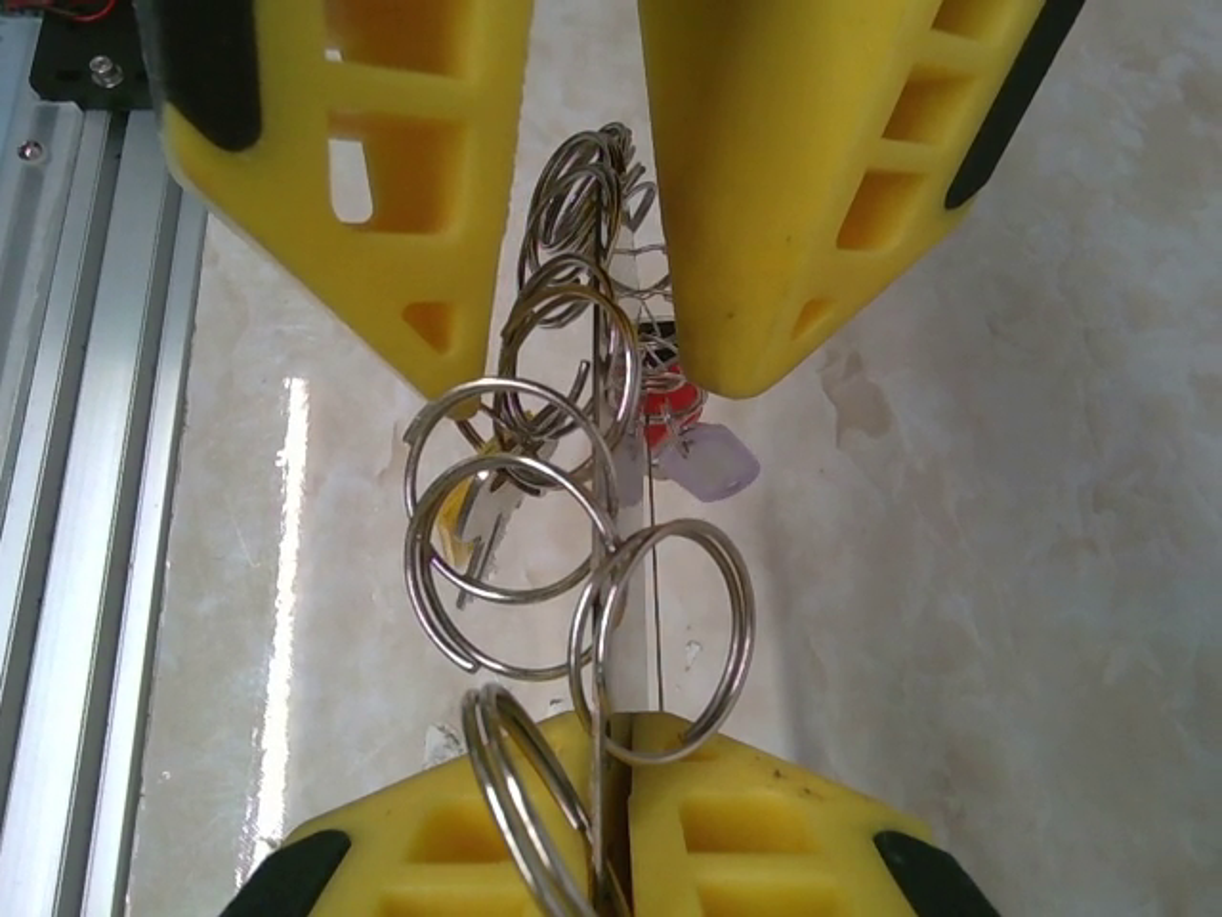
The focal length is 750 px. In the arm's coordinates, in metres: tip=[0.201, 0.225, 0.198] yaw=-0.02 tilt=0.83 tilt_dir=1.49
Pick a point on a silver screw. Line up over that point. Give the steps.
Silver screw: at (107, 75)
Going straight down, the gripper lands at: (577, 757)
Gap right in the picture ≈ -0.215 m
Gap up in the picture ≈ 0.287 m
Picture right, in the arm's axes = (cos(yaw), sin(yaw)) = (cos(-0.02), sin(-0.02)) = (1.000, -0.020)
Picture up, in the arm's axes = (-sin(yaw), cos(yaw)) = (0.020, 1.000)
Move = gap right × picture right + gap up × picture up = -0.215 × (1.000, -0.020) + 0.287 × (0.020, 1.000) = (-0.209, 0.291) m
New position = tip + move = (0.201, 0.225) + (-0.209, 0.291) = (-0.008, 0.516) m
Length of the move = √((-0.209)² + 0.291²) = 0.358 m
Lined up already (within 0.02 m)? 0.358 ≥ 0.02, so no
